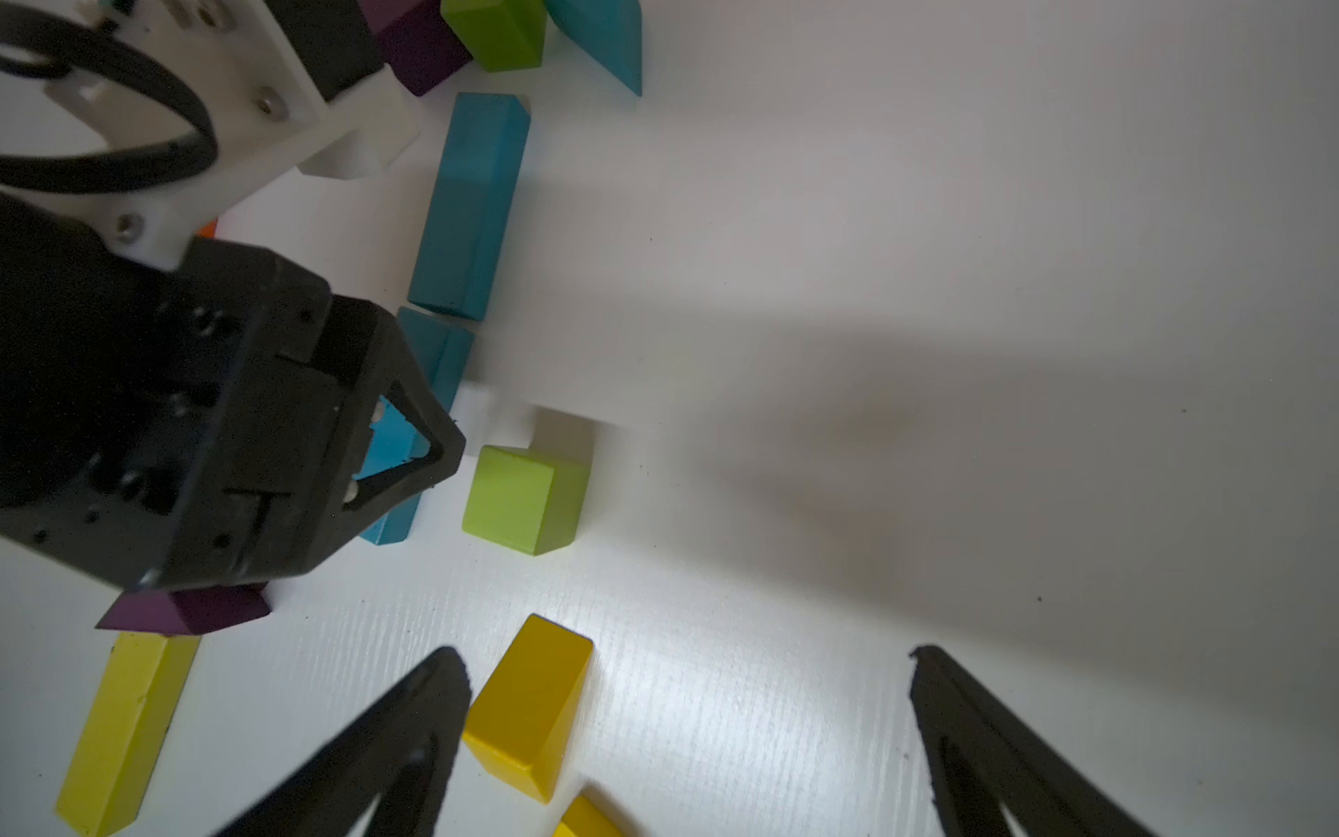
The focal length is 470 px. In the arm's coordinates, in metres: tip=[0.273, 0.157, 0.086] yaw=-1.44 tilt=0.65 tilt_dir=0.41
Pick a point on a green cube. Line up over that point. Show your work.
Green cube: at (527, 492)
Spot straight below the gripper: (721, 597)
Offset right in the picture ~ -0.064 m
Offset up in the picture ~ 0.035 m
Picture right, in the arm's axes = (cos(yaw), sin(yaw)) = (cos(-1.44), sin(-1.44)) = (0.130, -0.991)
Picture up, in the arm's axes = (-sin(yaw), cos(yaw)) = (0.991, 0.130)
Move = offset right * picture right + offset up * picture up = -0.064 * (0.130, -0.991) + 0.035 * (0.991, 0.130) = (0.026, 0.068) m
Goal = tip + move = (0.273, 0.157) + (0.026, 0.068) = (0.299, 0.225) m
Length of the move = sqrt(0.026**2 + 0.068**2) = 0.073 m
Lined up before moving (within 0.02 m)? 0.073 >= 0.02, so no
